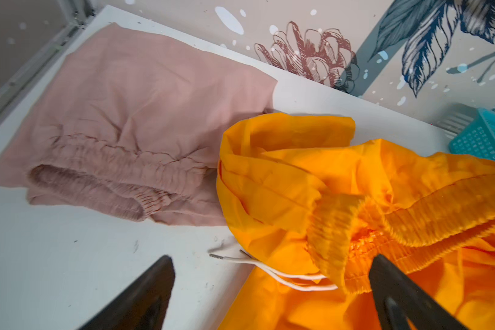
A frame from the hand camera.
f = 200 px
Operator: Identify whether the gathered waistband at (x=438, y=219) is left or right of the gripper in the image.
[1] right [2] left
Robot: 1
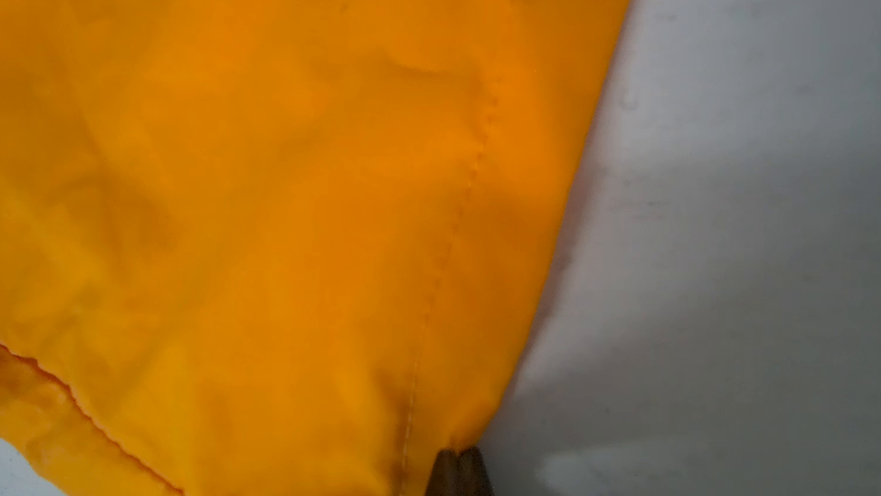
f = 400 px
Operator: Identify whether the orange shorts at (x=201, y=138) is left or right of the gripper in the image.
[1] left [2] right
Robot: 1
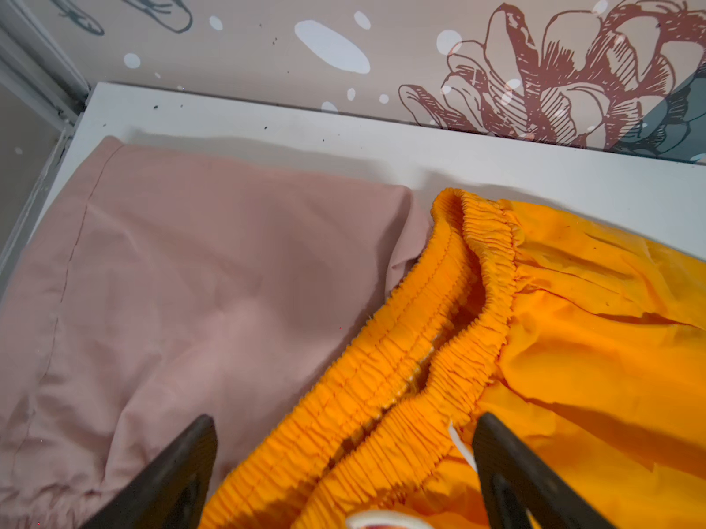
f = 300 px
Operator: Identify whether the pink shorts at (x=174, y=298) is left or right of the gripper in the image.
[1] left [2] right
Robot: 1
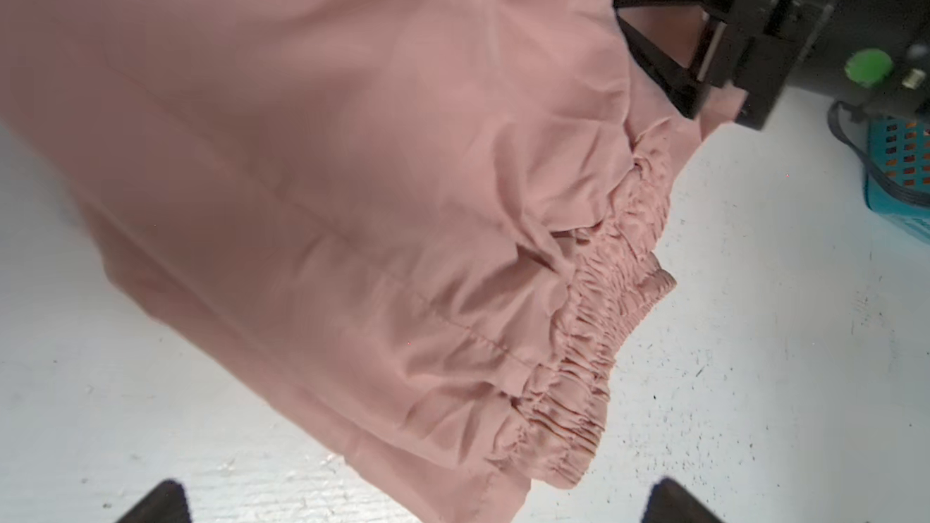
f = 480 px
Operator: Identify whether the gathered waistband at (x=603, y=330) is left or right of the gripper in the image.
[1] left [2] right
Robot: 2
